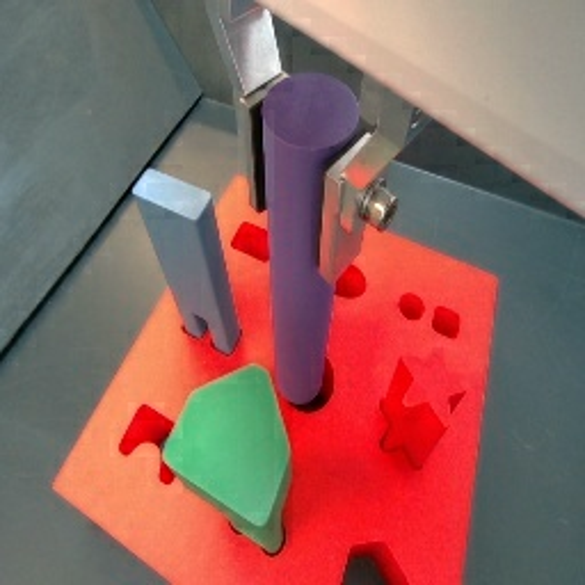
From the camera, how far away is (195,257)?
188 millimetres

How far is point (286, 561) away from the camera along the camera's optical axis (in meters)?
0.19

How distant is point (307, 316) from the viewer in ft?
0.58

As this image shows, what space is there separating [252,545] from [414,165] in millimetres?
332

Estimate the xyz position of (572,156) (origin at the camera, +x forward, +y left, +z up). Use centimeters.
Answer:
(5.7, -4.6, 1.7)

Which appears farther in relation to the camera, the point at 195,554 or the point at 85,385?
the point at 85,385

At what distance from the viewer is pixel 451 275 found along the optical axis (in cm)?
27.1

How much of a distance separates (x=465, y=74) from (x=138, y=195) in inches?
6.11

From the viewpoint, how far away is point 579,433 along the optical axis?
0.27m

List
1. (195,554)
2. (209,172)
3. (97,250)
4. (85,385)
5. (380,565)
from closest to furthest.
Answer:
(195,554) → (380,565) → (85,385) → (97,250) → (209,172)

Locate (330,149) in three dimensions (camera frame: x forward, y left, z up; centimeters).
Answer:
(11.8, -1.5, 3.5)

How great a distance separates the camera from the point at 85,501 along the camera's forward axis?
209 mm

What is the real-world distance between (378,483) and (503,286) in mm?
206

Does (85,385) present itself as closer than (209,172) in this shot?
Yes

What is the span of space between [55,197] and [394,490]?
0.36 m

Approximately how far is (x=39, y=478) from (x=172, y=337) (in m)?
0.13

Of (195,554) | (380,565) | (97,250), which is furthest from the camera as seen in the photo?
(97,250)

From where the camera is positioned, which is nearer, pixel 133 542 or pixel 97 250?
pixel 133 542

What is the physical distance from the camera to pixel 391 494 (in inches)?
8.05

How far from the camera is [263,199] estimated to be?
0.524ft

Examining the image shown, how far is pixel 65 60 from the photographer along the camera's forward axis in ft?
1.22

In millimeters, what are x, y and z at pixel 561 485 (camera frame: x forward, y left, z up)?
(249, -194, -102)

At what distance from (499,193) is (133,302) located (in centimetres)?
37.7
